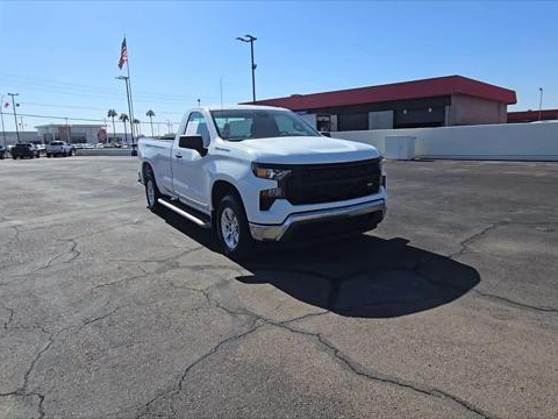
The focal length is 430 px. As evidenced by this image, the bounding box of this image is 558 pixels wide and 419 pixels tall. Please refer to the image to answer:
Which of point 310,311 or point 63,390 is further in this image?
point 310,311

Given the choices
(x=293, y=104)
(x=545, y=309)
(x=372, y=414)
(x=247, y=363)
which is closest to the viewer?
(x=372, y=414)

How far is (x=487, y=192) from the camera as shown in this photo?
35.4 ft

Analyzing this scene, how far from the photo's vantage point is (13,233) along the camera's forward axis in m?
7.79

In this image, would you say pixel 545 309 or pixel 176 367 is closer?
pixel 176 367

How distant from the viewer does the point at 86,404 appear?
2.81 metres

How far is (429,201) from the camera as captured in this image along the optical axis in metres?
9.64

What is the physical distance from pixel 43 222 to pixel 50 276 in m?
3.85

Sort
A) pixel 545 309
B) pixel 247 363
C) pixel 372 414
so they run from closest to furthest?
pixel 372 414, pixel 247 363, pixel 545 309

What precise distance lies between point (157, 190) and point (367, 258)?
510 cm

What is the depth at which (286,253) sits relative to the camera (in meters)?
5.89

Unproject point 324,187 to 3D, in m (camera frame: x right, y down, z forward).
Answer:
(0.54, -0.25, 5.05)

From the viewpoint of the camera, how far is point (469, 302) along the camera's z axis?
4147mm

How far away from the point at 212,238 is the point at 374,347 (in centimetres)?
406

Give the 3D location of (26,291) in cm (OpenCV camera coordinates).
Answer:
(-283, 92, 487)

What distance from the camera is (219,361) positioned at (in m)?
3.24

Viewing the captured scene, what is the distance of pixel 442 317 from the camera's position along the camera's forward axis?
3.83m

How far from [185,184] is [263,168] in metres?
2.51

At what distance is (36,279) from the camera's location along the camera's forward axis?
525 centimetres

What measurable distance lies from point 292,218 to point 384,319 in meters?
1.55

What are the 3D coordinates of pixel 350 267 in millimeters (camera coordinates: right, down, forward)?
(868, 697, 5223)

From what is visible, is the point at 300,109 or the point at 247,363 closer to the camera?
the point at 247,363

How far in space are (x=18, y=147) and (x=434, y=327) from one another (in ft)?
183
